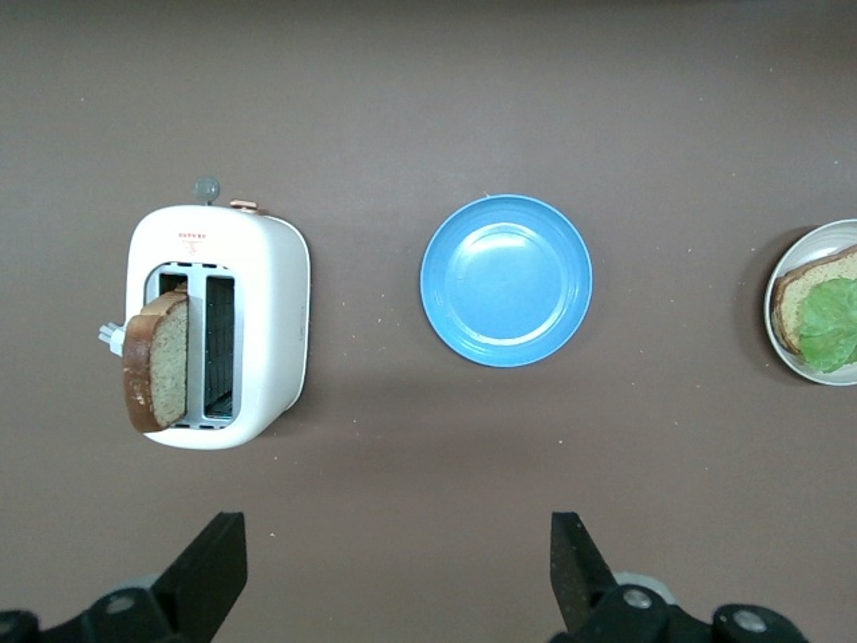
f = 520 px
Question: With a barrier placed midway between the ruffled green lettuce leaf and the toaster, which side of it in the image, left or right, would the arm reach to grab the ruffled green lettuce leaf?
Answer: Right.

Question: To move the ruffled green lettuce leaf away from the middle of the image, do I slide it right or left?
Answer: Right.

